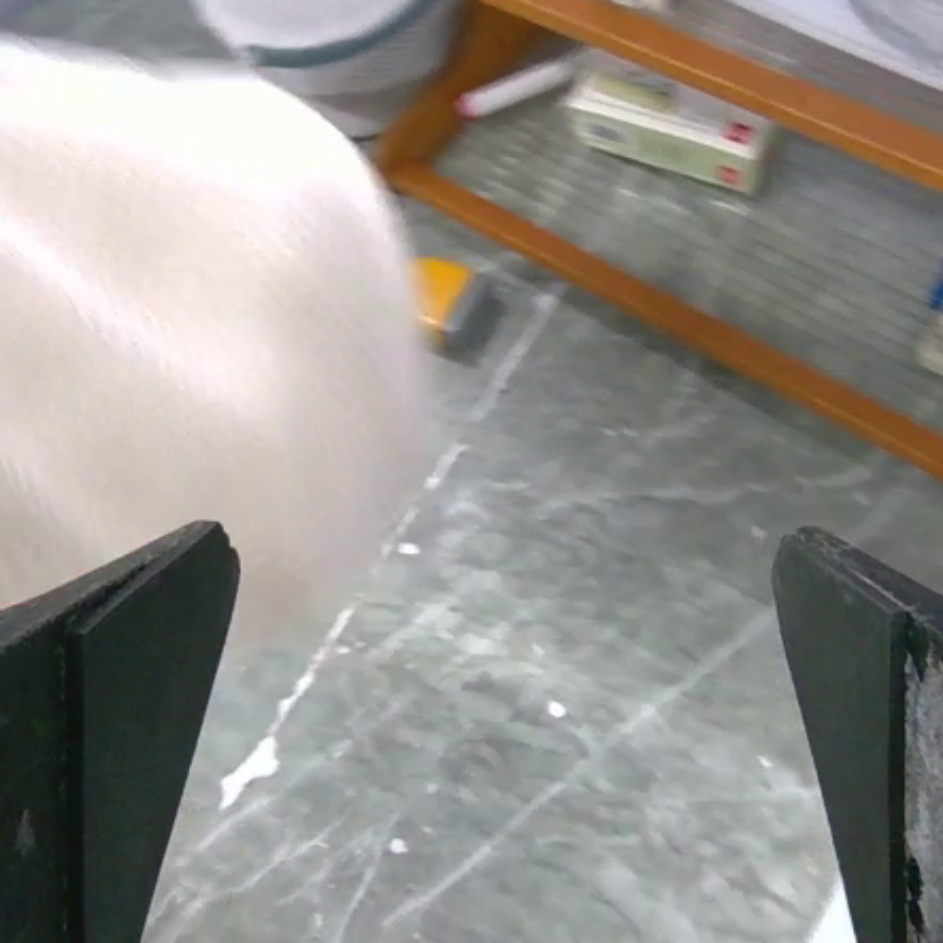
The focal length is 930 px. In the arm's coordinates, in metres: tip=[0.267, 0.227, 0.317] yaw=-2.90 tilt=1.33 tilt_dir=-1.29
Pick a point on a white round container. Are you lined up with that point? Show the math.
White round container: pixel (337, 22)
Where the gripper would land if lowered vertically: (623, 761)
Error right in the picture: about -0.134 m
Error up in the picture: about 0.370 m
Picture right, in the arm's axes = (cos(yaw), sin(yaw)) = (cos(-2.90), sin(-2.90)) = (-0.971, -0.239)
Picture up, in the arm's axes = (-sin(yaw), cos(yaw)) = (0.239, -0.971)
Move = error right * picture right + error up * picture up = -0.134 * (-0.971, -0.239) + 0.370 * (0.239, -0.971) = (0.219, -0.327) m
Goal = tip + move = (0.267, 0.227) + (0.219, -0.327) = (0.486, -0.100) m
Distance to move = sqrt(0.219^2 + (-0.327)^2) = 0.394 m
Lined up (within 0.02 m)? 0.394 >= 0.02, so no
